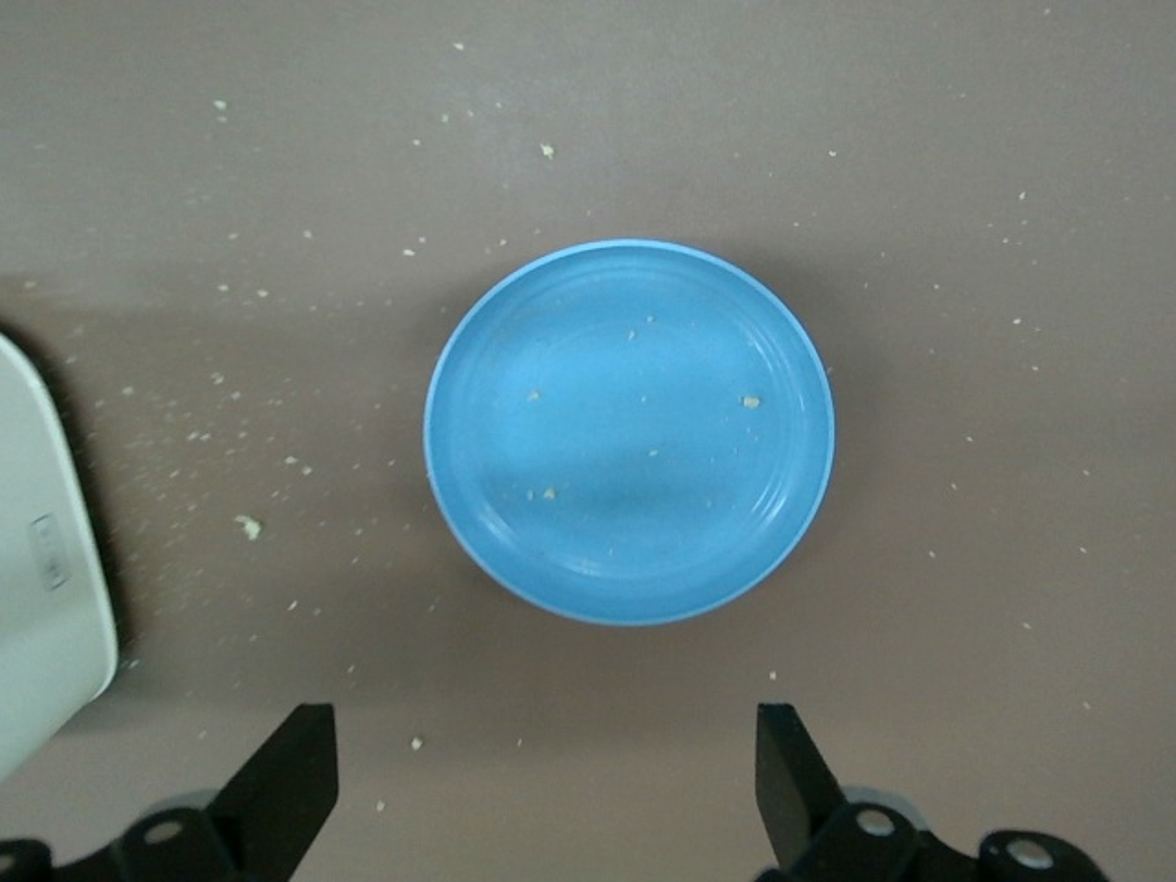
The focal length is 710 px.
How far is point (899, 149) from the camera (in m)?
0.32
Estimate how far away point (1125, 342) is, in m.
0.35
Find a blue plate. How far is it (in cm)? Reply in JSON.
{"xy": [629, 432], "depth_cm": 36.4}
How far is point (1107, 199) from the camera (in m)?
0.33
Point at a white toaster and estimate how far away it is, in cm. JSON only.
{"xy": [37, 552], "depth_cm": 34.2}
